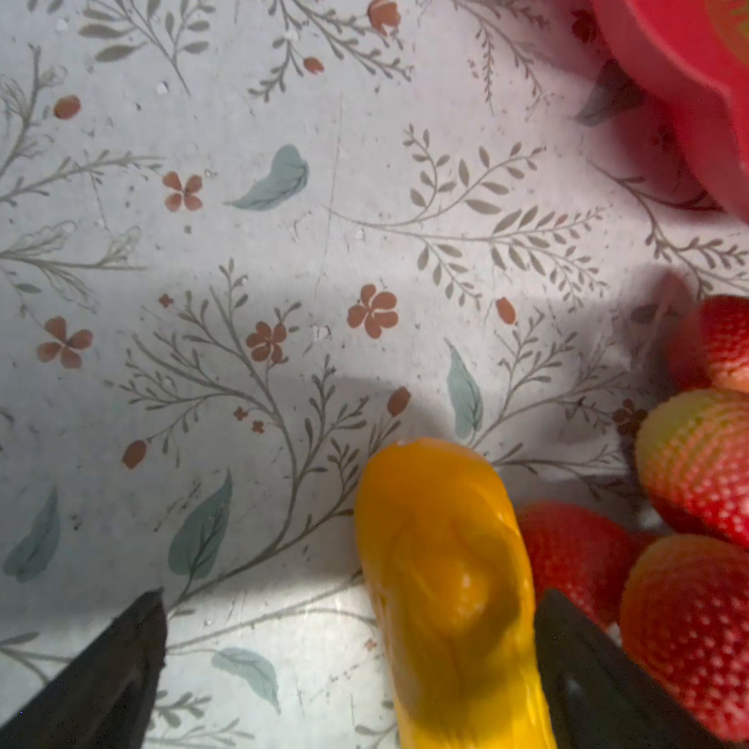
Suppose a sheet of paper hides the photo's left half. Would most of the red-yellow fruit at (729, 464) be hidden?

no

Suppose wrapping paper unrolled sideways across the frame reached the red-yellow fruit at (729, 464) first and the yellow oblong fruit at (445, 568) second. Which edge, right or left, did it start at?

right

